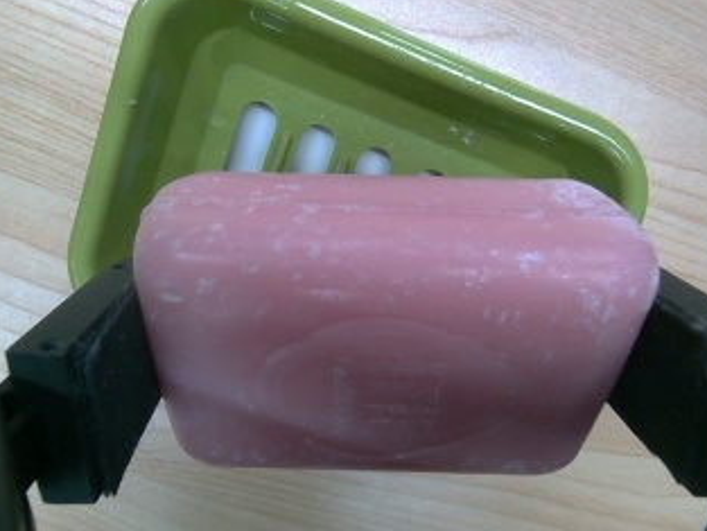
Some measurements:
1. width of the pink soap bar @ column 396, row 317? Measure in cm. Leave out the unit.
4.7
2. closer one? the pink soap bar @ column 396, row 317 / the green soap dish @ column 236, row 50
pink soap bar
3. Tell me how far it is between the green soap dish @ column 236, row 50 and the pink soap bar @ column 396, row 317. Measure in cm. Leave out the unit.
9.3
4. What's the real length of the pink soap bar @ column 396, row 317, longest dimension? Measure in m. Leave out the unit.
0.071
